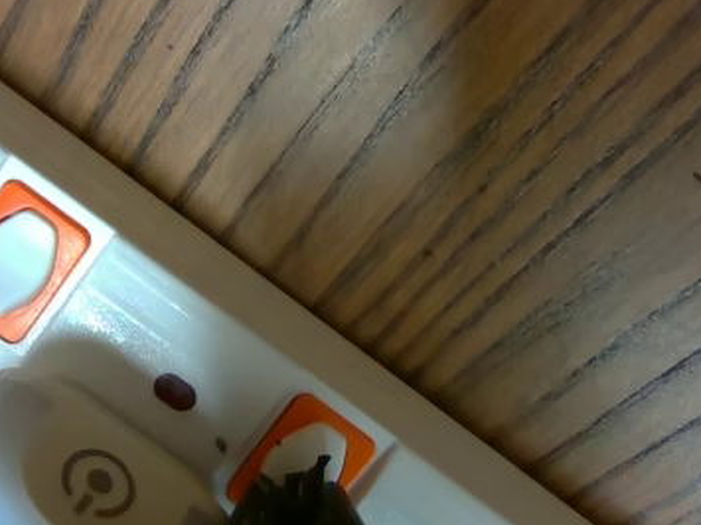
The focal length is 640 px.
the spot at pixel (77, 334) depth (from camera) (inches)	4
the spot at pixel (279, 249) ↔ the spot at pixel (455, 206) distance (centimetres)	3
